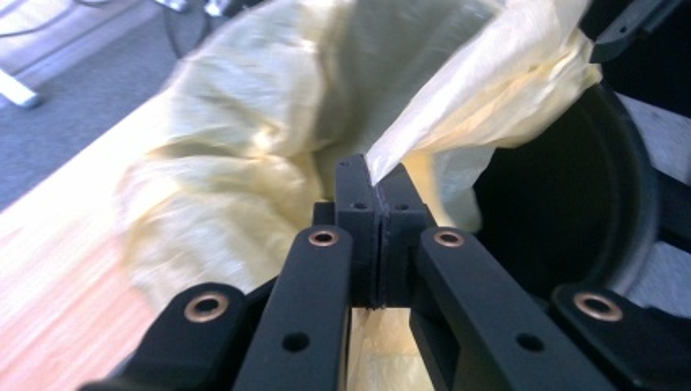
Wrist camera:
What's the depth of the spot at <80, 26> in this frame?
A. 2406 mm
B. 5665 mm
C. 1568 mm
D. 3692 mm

C

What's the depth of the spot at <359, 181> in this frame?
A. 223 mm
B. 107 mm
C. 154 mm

B

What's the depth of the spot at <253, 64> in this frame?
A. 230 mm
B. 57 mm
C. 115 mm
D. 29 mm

A

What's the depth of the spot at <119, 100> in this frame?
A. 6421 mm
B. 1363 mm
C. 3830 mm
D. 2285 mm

B

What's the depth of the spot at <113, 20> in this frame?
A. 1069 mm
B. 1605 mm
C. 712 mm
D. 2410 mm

B

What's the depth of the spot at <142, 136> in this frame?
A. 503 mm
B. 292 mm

A

